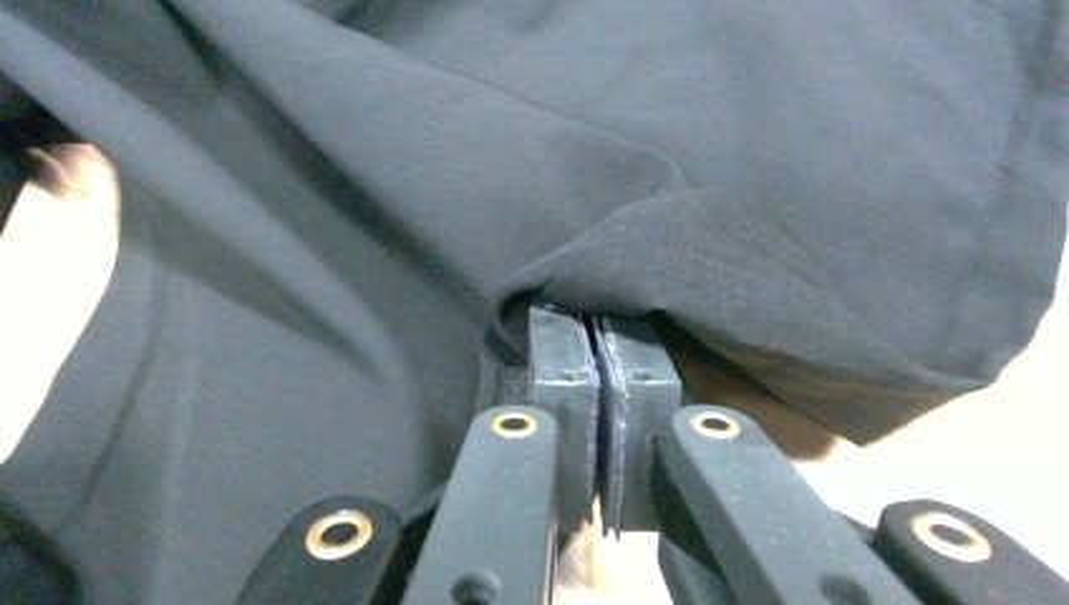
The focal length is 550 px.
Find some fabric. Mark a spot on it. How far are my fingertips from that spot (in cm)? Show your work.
Where the fingertips would meet: pixel (576, 333), depth: about 11.2 cm
Fabric: pixel (762, 172), depth: about 14.7 cm
Forward = object depth - fingertip depth = 14.7 - 11.2 = 3.5 cm
Right of the fingertips: about 5.3 cm
Down from the fingertips: about -4.1 cm
Straight-line distance = sqrt(forward^2 + right^2 + down^2) = sqrt(3.5^2 + 5.3^2 + (-4.1)^2) = 7.6 cm
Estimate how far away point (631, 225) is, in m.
0.094
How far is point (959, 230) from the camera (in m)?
0.137
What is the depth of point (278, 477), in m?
0.126
